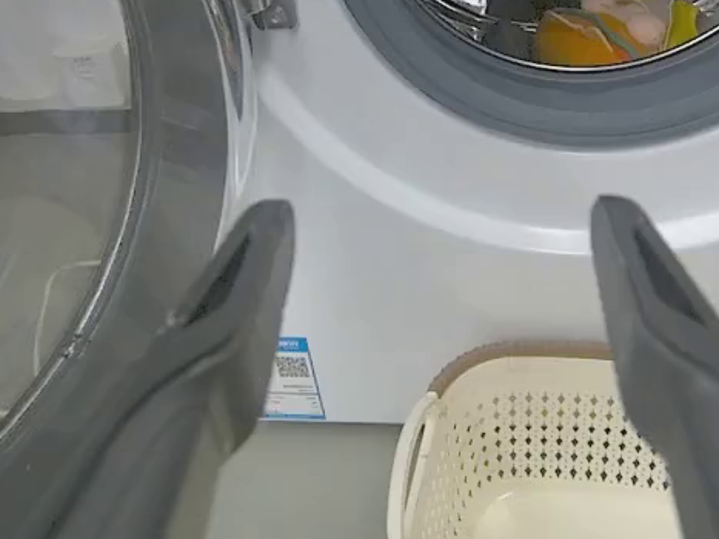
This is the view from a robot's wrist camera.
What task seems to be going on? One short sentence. The gripper seems to be loading or unloading laundry at a front-loading washing machine.
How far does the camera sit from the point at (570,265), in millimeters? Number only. 536
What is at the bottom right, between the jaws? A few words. A cream perforated plastic basket
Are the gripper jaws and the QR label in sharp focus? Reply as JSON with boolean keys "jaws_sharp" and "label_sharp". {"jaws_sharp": false, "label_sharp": true}
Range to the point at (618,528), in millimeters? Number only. 617
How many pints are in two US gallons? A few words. 16 US pints
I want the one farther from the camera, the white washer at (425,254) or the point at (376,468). point at (376,468)
